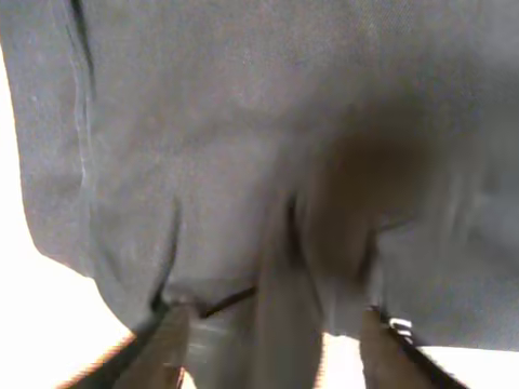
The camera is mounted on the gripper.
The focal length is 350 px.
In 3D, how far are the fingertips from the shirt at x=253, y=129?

about 9.1 centimetres

